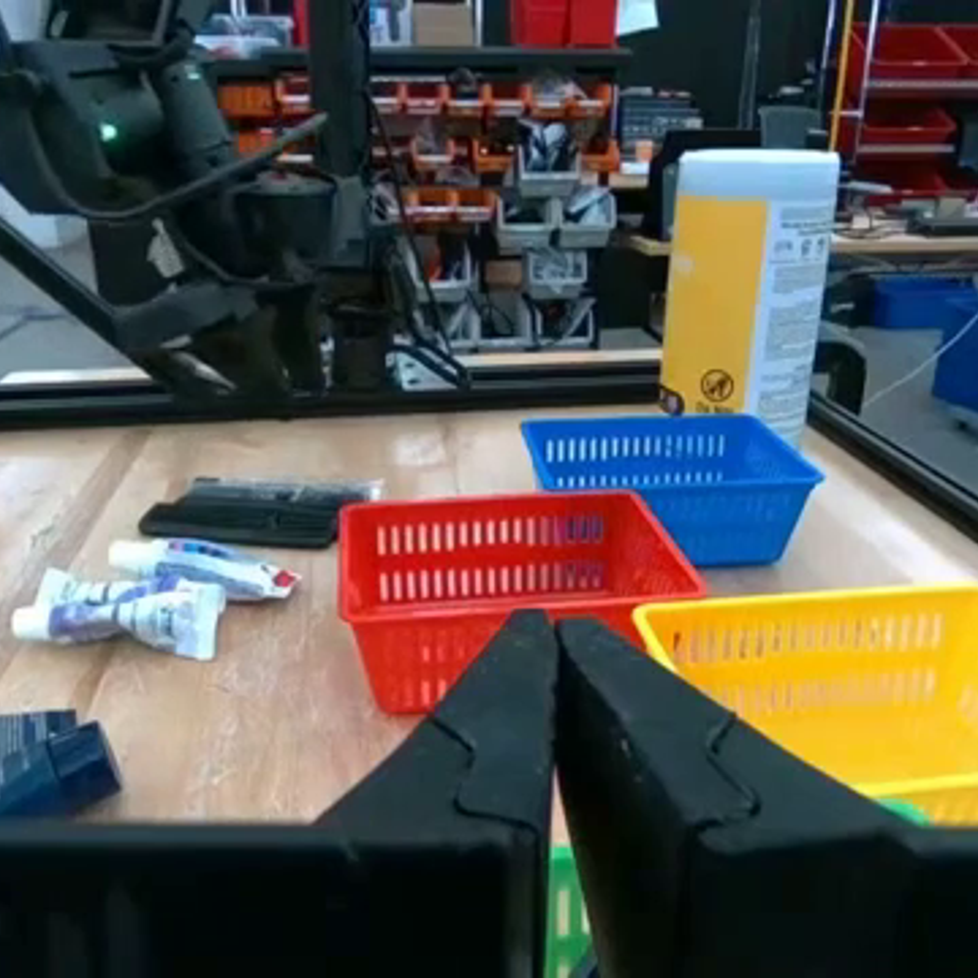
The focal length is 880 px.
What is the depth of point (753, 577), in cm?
50.7
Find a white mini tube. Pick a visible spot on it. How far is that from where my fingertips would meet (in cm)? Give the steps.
Where the fingertips would meet: pixel (544, 639), depth ≈ 10.9 cm
White mini tube: pixel (169, 620), depth ≈ 43.7 cm
Forward = object depth − fingertip depth = 43.7 − 10.9 = 32.8 cm
Right of the fingertips ≈ -15.6 cm
Down from the fingertips ≈ 4.7 cm
Total distance = √(forward² + right² + down²) = √(32.8² + (-15.6)² + 4.7²) = 36.6 cm
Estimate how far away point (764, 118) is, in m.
3.234
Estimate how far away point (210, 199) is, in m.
0.480
